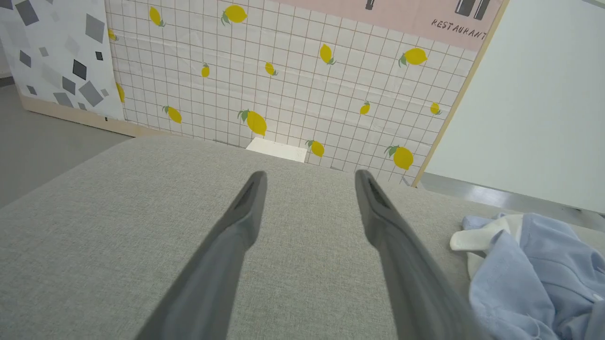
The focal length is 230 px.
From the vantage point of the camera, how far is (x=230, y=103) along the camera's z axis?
899 mm

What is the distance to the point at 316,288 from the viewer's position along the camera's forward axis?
0.204 meters

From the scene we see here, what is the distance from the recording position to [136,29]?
2.617 feet

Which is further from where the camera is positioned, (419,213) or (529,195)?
(529,195)

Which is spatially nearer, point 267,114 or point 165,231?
point 165,231

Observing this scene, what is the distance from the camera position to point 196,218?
253 mm

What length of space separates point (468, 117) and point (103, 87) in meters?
1.549

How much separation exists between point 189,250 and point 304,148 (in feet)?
2.489

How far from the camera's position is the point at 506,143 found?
1025 mm

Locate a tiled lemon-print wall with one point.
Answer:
(283, 94)

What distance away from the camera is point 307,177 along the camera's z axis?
1.207 ft

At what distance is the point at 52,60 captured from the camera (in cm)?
88.3

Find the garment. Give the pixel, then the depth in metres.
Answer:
[534, 269], 0.223 metres

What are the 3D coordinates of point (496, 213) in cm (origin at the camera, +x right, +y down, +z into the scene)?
(34.2, 9.0, 39.5)

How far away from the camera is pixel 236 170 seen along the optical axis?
35.2cm

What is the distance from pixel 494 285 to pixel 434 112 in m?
0.733

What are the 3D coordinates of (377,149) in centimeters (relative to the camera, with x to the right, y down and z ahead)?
(30.2, -4.9, 91.6)

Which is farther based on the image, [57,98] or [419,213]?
[57,98]

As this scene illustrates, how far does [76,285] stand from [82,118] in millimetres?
1203
